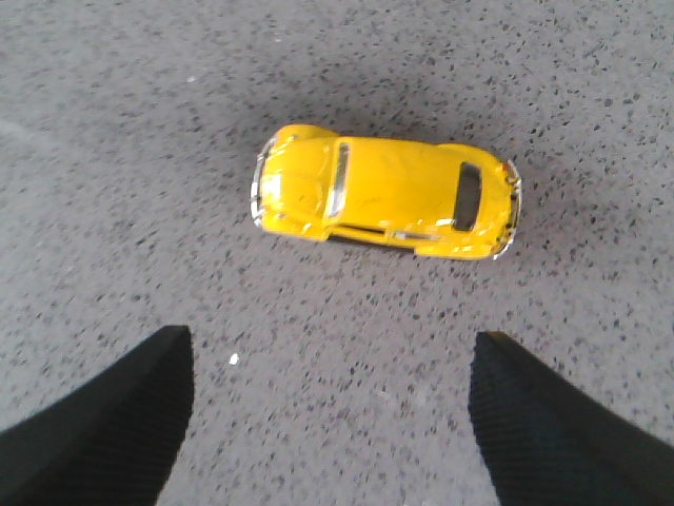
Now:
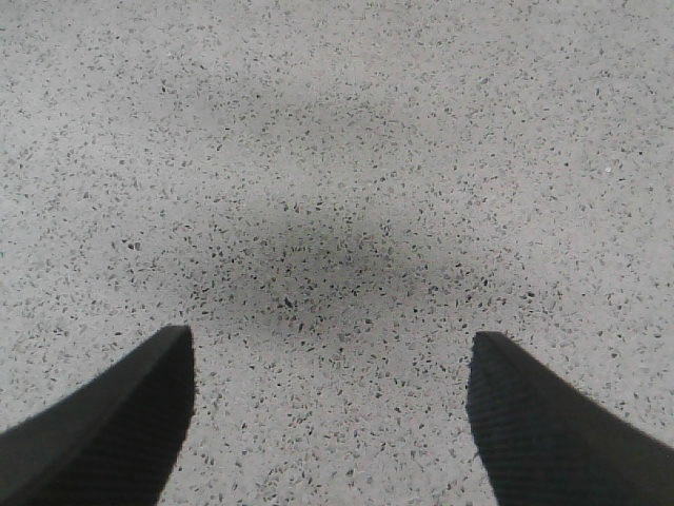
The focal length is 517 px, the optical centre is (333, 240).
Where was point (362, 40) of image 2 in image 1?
[339, 312]
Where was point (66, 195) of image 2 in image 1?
out of view
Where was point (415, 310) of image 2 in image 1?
out of view
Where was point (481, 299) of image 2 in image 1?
out of view
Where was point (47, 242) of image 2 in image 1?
out of view
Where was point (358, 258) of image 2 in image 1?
out of view
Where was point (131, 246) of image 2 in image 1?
out of view
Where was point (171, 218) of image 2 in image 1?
out of view
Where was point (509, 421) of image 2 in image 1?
on the gripper
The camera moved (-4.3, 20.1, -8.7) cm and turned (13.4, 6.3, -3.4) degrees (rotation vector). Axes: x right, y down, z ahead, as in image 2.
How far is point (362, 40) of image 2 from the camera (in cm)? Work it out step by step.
Match in image 1: (339, 312)
Lens distortion: small
With the camera's turn undone = (339, 312) rotated by (-13.4, -6.3, 3.4) degrees = (272, 441)
Shift in y = 441 − 40 = 401 px
Pixels from centre = 441 − 240 = 201 px
Depth = (focal length × move down − pixels from centre × move ahead) / shift = (517 × 20.1 − 201 × (-8.7)) / 401 = (10391.7 − (-1748.7)) / 401 = 12140.4 / 401 = 30.3 cm
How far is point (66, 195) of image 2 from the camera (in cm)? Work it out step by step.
Match in image 1: out of view, so can't triangulate
Depth by eye ≈ 27.4 cm
